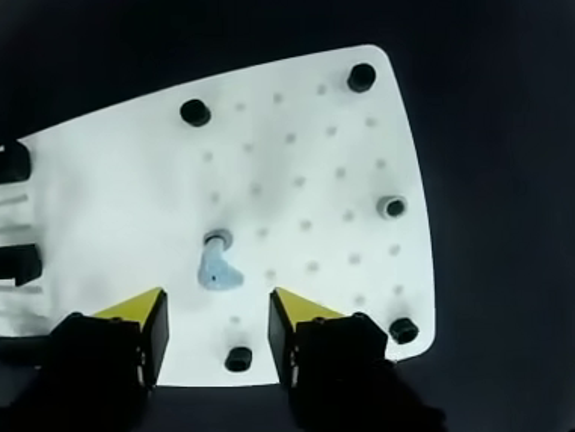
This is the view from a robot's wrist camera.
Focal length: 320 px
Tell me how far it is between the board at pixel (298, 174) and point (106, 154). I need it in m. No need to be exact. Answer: approximately 0.10 m
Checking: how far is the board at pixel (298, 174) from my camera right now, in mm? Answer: approximately 148 mm
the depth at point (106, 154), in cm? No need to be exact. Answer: approximately 15 cm
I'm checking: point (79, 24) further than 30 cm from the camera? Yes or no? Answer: no
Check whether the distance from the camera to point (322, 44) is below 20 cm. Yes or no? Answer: yes
